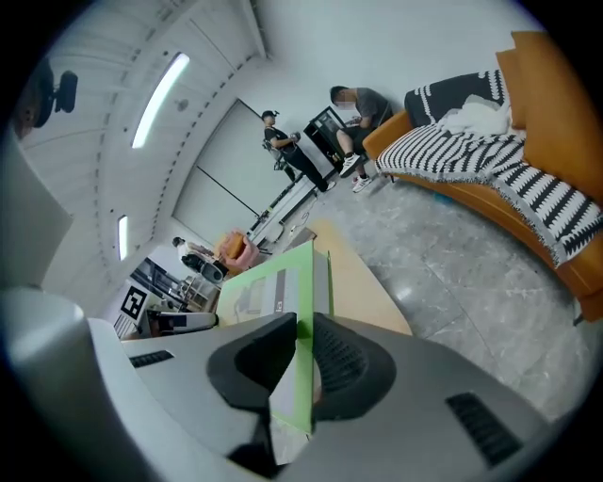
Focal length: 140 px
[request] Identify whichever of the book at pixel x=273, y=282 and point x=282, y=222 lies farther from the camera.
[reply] Point x=282, y=222, it's more distant.
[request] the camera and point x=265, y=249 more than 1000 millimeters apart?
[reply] Yes
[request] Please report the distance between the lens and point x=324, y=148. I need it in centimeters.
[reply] I'd estimate 230.6 centimeters.
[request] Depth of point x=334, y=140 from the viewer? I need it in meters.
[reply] 1.989 meters or so.
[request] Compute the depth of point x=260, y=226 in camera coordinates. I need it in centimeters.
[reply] It's 364.4 centimeters away.
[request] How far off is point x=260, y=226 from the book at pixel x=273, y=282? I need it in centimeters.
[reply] About 372.4 centimeters apart.
